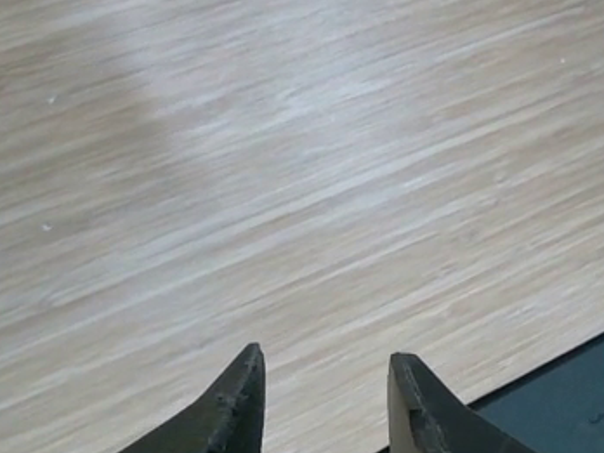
The range from the camera to the point at x=242, y=278 is 26.8 cm.
The straight-line distance between the point at x=242, y=278 and the point at x=358, y=413 is 9.0 cm.
From where the picture was taken, the point at x=443, y=351 is about 31.5 cm away.
